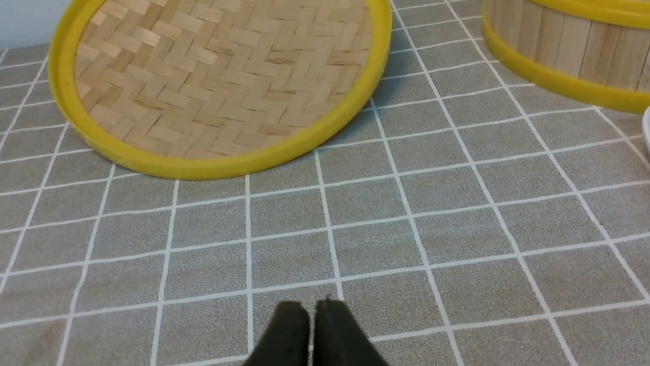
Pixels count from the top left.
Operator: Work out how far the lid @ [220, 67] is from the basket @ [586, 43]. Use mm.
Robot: 260 mm
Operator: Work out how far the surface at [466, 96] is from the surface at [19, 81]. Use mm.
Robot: 391 mm
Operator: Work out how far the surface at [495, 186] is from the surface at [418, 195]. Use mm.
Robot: 46 mm
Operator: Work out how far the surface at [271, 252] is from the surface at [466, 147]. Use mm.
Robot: 148 mm
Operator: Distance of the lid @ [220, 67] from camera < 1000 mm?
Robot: yes
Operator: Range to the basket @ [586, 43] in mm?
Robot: 379 mm
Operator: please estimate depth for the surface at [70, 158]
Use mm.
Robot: 408 mm
